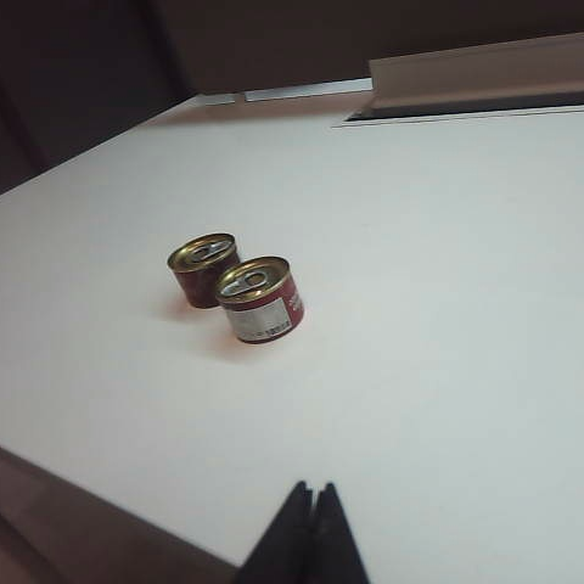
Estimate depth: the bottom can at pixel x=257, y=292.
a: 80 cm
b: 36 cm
b: 36 cm
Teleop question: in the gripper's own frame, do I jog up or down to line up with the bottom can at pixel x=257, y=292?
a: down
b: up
a: down
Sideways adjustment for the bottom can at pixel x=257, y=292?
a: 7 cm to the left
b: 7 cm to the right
a: 7 cm to the left
